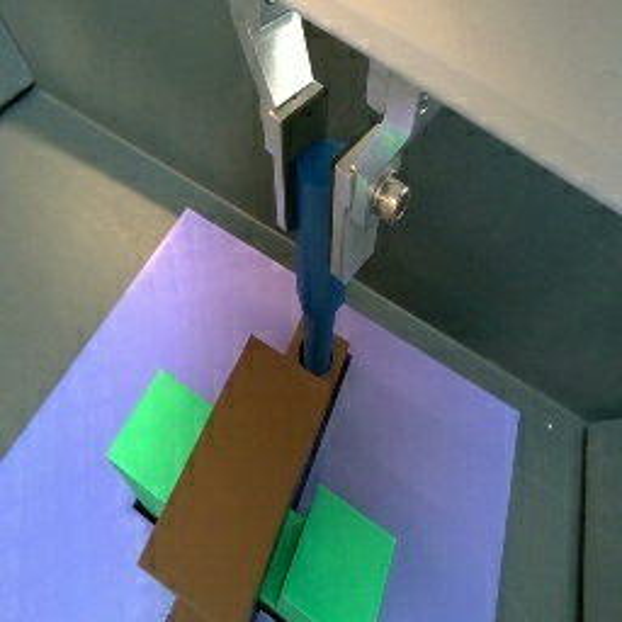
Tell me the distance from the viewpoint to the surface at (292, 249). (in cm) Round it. About 33 centimetres.
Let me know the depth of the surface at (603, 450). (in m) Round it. About 0.26 metres.
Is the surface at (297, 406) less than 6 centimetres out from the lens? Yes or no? No.
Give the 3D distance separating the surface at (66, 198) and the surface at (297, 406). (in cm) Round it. About 29 centimetres.
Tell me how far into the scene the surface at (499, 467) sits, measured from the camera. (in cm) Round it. About 20 centimetres.
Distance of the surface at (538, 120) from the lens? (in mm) About 62 millimetres.
